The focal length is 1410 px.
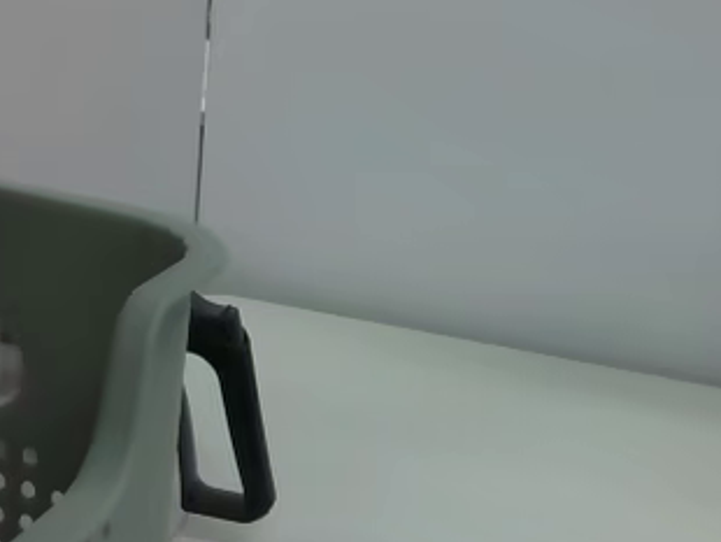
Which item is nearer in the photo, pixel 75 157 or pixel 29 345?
pixel 29 345

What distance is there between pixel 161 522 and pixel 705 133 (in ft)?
1.964

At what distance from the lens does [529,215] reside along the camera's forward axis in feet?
2.959

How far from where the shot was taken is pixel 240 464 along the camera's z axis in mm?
582

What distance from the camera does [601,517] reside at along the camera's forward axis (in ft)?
2.228

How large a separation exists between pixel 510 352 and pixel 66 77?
13.44 inches

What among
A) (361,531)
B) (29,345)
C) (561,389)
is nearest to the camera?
(29,345)

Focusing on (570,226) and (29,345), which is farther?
(570,226)

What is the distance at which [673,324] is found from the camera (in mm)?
898

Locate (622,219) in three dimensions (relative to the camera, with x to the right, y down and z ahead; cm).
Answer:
(16.3, -3.2, 88.9)

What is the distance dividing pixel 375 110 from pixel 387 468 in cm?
28.5

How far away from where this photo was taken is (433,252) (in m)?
0.922

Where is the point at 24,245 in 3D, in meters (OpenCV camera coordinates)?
(-0.090, -0.007, 0.381)

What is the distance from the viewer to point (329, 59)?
2.971ft

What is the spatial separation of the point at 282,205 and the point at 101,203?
563mm

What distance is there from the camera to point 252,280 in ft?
3.135

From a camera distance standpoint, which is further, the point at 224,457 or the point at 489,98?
the point at 489,98

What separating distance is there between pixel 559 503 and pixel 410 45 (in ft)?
1.091

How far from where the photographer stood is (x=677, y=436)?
2.606 ft

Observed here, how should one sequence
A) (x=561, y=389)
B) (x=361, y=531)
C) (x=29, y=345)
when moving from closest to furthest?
(x=29, y=345)
(x=361, y=531)
(x=561, y=389)

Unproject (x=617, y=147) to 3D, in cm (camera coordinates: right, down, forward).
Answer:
(15.8, -7.6, 87.9)

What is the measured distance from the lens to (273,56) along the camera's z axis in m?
0.913

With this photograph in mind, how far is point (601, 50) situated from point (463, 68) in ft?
0.276
